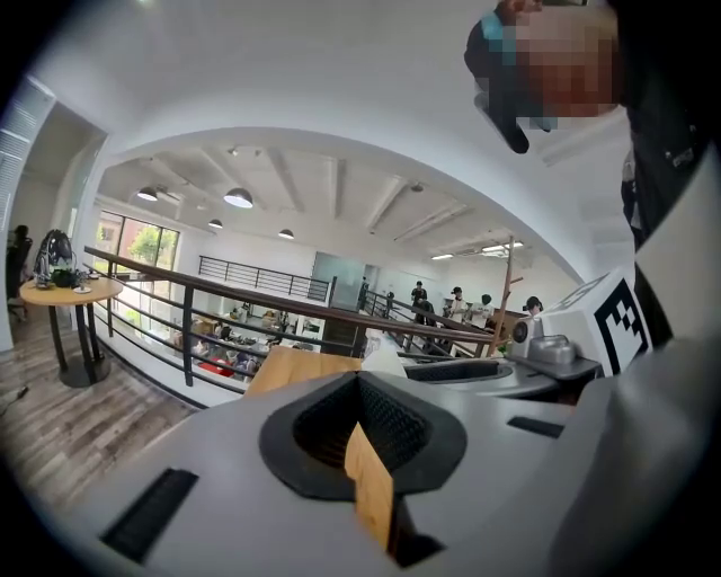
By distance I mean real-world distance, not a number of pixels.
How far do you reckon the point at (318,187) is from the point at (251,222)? 330.1cm
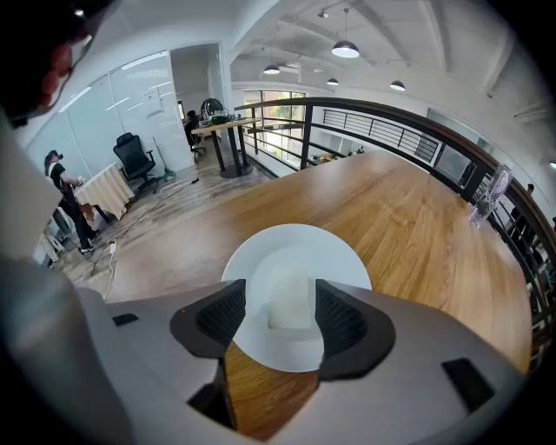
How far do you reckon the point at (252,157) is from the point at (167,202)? 147.2cm
